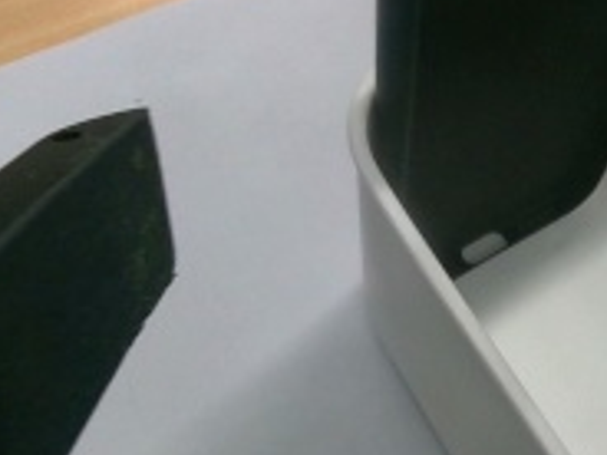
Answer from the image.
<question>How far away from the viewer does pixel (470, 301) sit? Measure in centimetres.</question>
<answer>Roughly 20.7 cm.</answer>
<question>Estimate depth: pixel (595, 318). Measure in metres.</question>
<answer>Roughly 0.202 m.</answer>
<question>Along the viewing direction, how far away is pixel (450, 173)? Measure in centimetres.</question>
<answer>Roughly 16.1 cm.</answer>
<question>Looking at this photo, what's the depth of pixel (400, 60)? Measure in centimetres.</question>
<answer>Roughly 11.3 cm.</answer>
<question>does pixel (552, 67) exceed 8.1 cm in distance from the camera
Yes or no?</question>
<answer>Yes.</answer>
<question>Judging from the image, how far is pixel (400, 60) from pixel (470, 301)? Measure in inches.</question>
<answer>Roughly 4.3 in.</answer>
